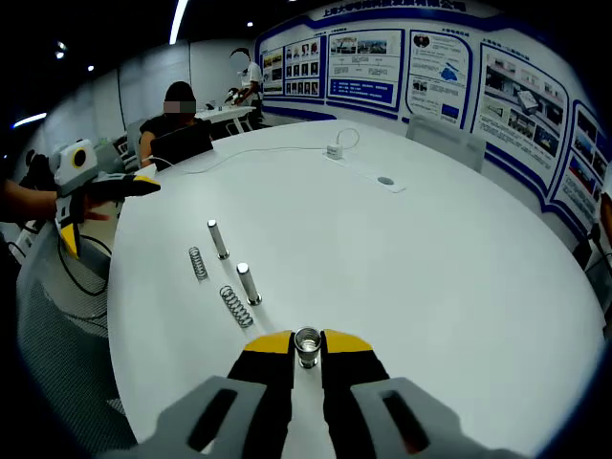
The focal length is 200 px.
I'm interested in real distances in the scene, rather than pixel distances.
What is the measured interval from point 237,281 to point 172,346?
0.114 meters

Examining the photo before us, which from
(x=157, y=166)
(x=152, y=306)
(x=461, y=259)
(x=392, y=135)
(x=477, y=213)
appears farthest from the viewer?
(x=392, y=135)

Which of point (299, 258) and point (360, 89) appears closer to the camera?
point (299, 258)

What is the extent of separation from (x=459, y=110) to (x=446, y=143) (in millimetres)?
1118

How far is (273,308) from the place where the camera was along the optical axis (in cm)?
20.4

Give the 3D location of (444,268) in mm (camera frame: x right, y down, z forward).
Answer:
(196, 46, 243)

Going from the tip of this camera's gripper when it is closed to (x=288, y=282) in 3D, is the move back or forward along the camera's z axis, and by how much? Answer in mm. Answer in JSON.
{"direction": "forward", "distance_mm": 104}

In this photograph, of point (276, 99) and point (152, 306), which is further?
point (276, 99)

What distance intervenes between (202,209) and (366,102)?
2.472 m

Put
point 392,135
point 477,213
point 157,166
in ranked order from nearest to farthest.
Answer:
point 477,213 < point 157,166 < point 392,135

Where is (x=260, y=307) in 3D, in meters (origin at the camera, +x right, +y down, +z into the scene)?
(-0.053, 0.076, 0.203)

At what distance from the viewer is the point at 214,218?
0.320m

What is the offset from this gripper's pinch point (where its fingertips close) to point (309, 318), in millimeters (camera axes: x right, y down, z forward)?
(-4, 23, 70)

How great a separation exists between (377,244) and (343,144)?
486mm

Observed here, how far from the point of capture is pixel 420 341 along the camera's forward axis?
0.169 metres

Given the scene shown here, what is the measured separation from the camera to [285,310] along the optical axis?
20.2 cm

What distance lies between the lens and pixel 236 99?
6.581 ft

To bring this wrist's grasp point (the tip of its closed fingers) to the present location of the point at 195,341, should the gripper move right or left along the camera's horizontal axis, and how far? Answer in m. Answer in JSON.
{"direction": "left", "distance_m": 0.123}

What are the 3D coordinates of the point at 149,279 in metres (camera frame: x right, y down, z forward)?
(-0.228, 0.061, 0.216)

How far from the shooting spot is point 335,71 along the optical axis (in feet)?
6.708

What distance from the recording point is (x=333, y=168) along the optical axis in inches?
18.68

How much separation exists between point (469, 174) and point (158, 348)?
96.7 cm

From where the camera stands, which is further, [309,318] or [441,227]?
[441,227]

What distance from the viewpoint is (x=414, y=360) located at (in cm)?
15.5

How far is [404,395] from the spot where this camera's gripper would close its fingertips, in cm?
8.6

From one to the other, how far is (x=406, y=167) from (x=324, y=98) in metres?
2.699

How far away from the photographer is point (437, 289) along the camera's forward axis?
0.218 m
